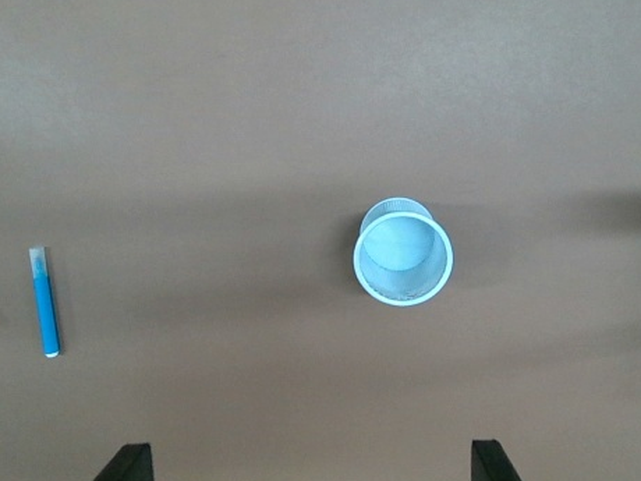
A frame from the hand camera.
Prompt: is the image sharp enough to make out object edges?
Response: Yes, edges are reasonably clear

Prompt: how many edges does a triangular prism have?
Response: 9 edges

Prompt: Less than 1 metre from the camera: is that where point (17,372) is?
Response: Yes.

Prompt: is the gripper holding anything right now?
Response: No, the gripper isn't holding anything.

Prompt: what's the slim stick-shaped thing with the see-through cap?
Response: It looks like a blue marker or pen.

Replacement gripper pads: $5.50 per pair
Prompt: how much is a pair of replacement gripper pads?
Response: $5.50

